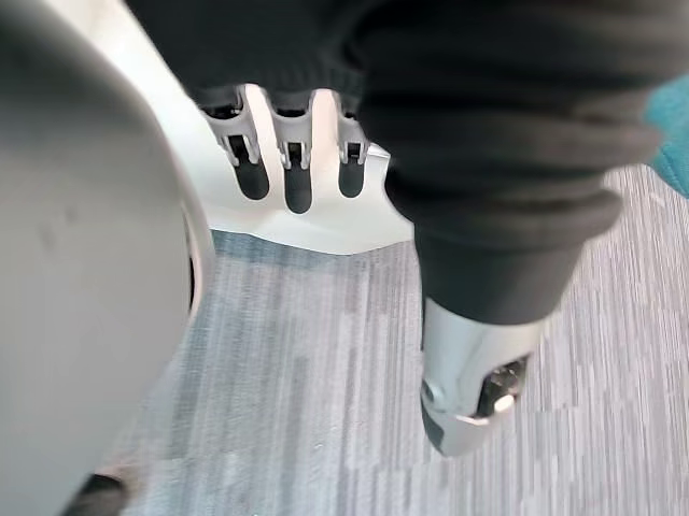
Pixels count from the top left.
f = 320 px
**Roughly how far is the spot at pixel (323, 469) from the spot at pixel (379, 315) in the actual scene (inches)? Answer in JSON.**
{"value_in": 13.4}

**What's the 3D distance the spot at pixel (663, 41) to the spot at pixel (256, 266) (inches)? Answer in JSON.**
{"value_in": 25.3}

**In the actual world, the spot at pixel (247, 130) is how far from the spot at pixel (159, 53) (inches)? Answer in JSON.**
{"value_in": 2.3}

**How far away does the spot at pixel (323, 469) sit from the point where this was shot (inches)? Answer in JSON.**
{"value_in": 26.2}

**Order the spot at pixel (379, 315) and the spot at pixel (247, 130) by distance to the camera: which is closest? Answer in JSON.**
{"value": "spot at pixel (247, 130)"}

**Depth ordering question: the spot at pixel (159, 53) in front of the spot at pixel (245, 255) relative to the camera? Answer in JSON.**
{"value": true}

